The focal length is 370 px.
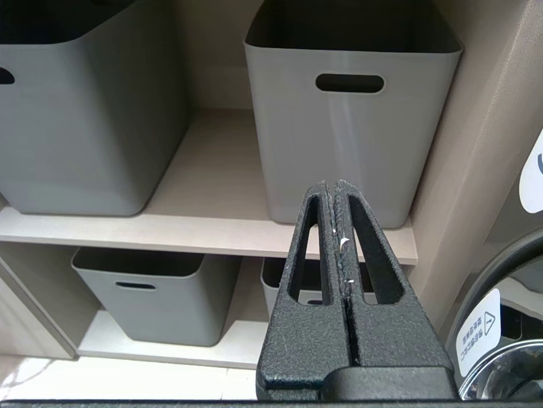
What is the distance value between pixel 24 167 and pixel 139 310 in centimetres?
36.6

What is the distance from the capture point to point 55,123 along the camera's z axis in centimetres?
51.5

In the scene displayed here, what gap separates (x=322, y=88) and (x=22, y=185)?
0.501 m

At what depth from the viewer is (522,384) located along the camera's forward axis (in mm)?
265

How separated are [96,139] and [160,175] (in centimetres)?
18.8

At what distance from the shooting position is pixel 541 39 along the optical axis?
0.927 ft

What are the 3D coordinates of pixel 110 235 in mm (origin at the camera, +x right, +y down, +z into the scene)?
(-266, 52, 627)

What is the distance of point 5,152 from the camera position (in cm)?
56.2

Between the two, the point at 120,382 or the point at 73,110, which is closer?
the point at 73,110

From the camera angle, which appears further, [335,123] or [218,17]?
[218,17]

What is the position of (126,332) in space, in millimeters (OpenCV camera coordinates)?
(-341, 305, 891)

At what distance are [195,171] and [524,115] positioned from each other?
56.2 cm

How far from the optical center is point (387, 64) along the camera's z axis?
0.400 meters

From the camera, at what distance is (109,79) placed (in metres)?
0.520

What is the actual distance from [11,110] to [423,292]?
0.630m

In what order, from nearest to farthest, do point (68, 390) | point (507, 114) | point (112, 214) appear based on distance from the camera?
1. point (507, 114)
2. point (112, 214)
3. point (68, 390)

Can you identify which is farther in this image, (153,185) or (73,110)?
(153,185)

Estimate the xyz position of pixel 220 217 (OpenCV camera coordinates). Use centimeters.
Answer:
(-8.6, 2.3, 64.1)

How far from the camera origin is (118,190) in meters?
0.604

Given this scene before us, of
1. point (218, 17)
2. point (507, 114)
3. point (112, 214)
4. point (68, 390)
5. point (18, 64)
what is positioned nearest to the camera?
point (507, 114)

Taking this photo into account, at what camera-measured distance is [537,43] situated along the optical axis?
0.935 ft

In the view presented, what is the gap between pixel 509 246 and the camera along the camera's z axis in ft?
0.880

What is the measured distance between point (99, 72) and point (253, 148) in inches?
13.53
